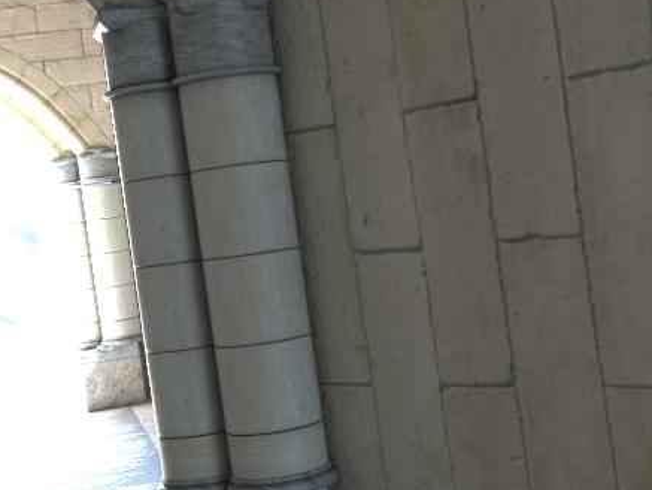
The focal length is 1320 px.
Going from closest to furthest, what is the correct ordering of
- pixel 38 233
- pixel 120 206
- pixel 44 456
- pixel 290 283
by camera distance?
1. pixel 290 283
2. pixel 44 456
3. pixel 120 206
4. pixel 38 233

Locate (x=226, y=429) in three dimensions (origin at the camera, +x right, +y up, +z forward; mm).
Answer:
(-264, -489, 3524)

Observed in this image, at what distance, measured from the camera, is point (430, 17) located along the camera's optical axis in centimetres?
314

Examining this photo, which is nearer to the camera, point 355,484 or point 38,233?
point 355,484

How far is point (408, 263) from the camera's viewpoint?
3.29m

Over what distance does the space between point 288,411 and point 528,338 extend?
0.73 m

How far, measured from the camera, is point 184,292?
354 centimetres

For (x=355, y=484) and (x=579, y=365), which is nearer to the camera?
(x=579, y=365)

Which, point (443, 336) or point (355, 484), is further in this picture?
point (355, 484)

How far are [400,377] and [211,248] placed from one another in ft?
1.95

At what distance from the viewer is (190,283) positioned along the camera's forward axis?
139 inches

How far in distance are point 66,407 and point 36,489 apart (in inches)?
123

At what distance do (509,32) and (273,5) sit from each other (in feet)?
2.72

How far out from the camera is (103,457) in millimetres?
7073

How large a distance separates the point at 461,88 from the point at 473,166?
0.18m

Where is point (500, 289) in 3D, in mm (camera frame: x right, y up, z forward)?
(408, -103, 3071)

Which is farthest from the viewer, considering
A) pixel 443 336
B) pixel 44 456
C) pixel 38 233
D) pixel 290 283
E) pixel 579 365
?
pixel 38 233

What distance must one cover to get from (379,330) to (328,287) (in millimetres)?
212

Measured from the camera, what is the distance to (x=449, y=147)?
3.14 metres

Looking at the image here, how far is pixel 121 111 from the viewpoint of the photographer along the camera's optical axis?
3.56m

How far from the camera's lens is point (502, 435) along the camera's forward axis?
10.2ft

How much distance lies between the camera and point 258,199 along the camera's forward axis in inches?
135

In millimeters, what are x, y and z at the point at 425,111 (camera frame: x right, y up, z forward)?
(242, 322, 3184)
